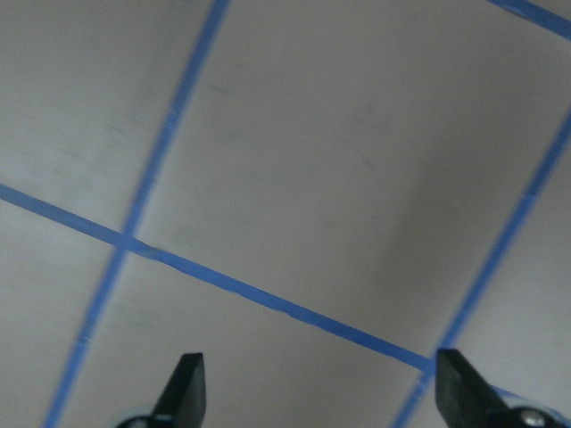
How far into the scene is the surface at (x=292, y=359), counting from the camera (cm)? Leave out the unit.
29.9
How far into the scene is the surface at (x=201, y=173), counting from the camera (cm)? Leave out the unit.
27.7
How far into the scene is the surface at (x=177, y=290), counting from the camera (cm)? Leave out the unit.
29.1
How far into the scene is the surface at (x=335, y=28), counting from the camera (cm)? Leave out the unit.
25.9
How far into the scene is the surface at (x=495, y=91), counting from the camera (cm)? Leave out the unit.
26.4
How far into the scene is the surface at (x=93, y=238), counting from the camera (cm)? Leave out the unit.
28.6
